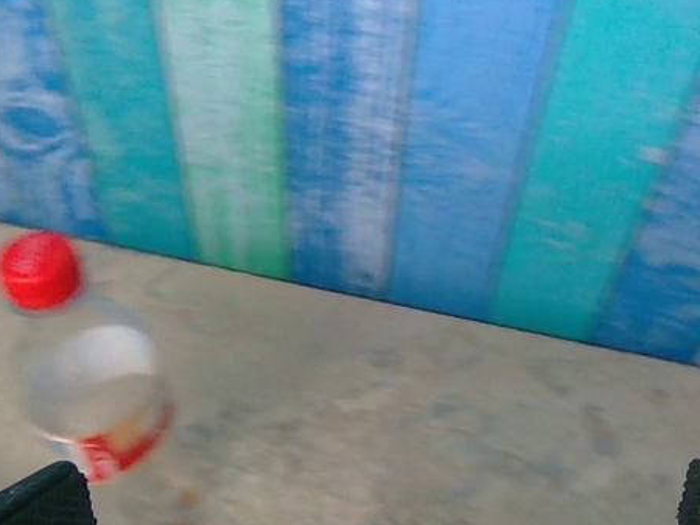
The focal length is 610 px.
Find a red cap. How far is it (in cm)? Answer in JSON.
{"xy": [39, 274], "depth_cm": 22.5}
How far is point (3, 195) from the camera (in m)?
0.608
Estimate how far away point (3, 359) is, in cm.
49.2
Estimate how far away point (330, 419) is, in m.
0.469
